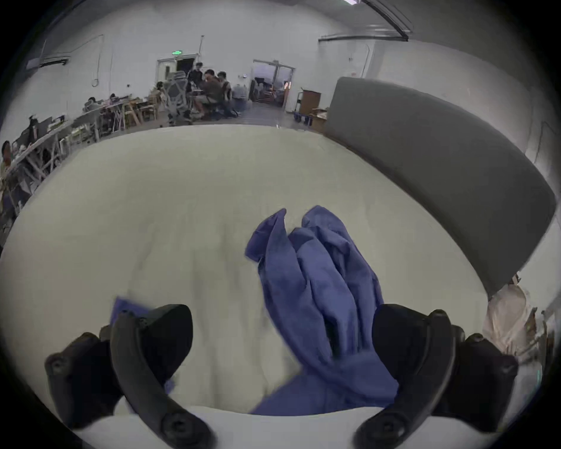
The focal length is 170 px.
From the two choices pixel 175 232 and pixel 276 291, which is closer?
pixel 276 291

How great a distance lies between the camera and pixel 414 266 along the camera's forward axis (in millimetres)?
312

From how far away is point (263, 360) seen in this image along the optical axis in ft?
0.510

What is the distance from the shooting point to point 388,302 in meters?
0.238

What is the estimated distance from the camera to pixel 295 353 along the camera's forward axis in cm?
16.6

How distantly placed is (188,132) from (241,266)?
2.811 feet

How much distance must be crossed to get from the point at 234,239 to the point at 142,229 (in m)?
0.186

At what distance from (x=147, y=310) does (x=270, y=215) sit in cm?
28.1

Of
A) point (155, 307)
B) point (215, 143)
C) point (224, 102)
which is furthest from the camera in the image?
point (224, 102)

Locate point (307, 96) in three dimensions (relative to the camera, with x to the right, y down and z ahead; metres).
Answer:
(0.824, -3.902, 4.149)

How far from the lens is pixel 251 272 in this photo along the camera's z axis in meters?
0.244

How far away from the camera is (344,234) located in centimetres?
32.4

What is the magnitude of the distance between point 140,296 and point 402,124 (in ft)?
3.541

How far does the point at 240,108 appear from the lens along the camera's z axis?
185.50 inches

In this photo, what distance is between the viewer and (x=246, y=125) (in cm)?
97.2

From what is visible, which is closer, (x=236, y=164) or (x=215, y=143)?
(x=236, y=164)

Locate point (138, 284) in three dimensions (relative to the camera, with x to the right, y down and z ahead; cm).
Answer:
(-21.1, 8.8, 18.1)

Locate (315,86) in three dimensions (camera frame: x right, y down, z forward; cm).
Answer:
(151.4, -593.1, 554.7)

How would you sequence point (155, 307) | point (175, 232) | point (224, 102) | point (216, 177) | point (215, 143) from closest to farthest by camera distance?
point (155, 307), point (175, 232), point (216, 177), point (215, 143), point (224, 102)

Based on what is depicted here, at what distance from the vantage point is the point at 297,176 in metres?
0.512

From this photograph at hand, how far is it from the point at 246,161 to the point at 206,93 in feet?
12.274

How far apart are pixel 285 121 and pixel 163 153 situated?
195.93 inches
